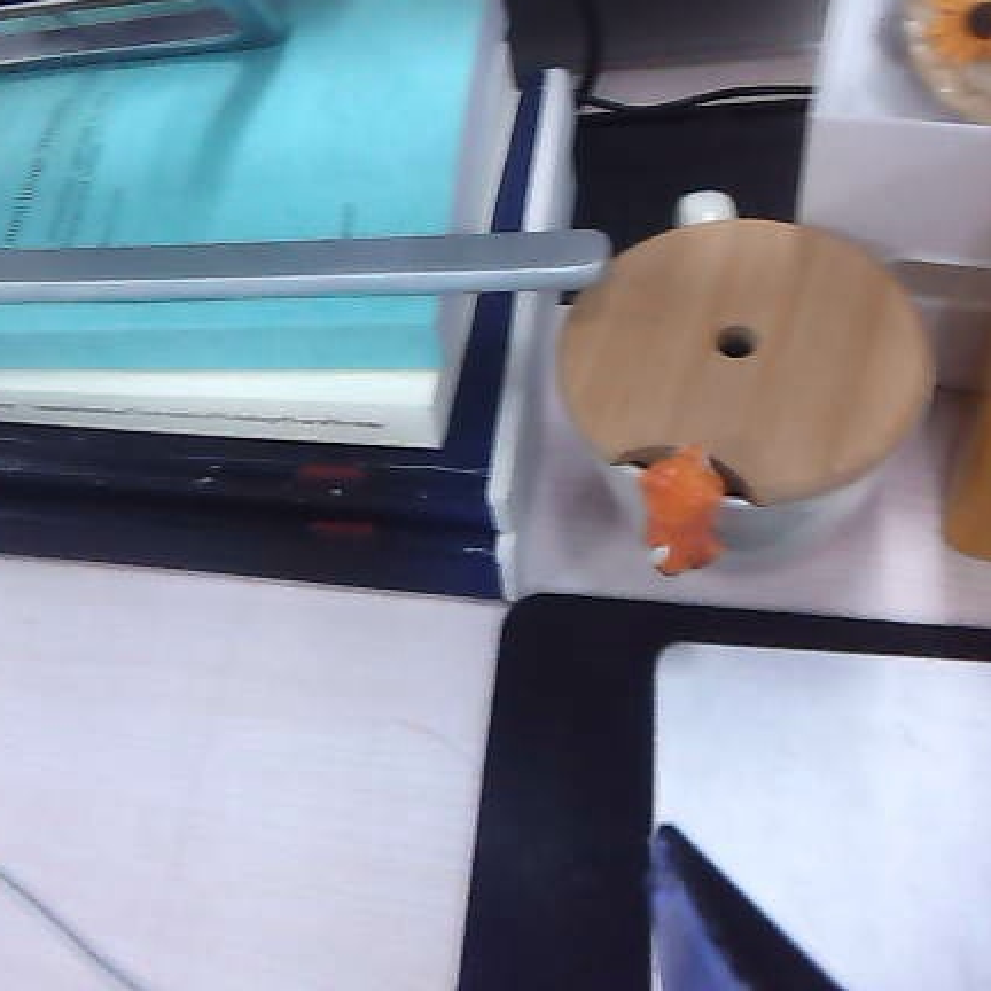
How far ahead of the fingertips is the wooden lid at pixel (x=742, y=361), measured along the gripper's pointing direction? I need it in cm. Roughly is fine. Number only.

21

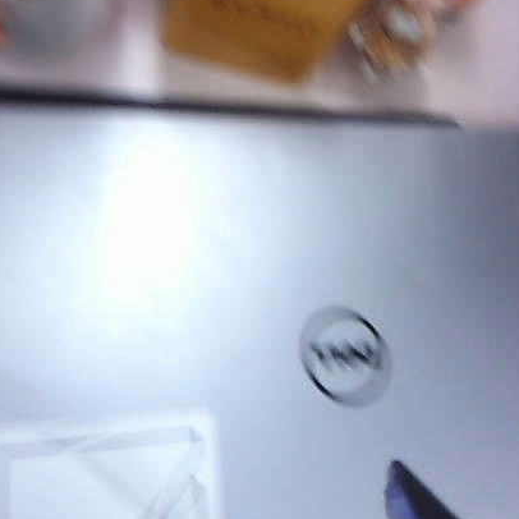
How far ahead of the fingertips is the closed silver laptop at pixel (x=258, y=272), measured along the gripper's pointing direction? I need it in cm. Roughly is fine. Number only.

16

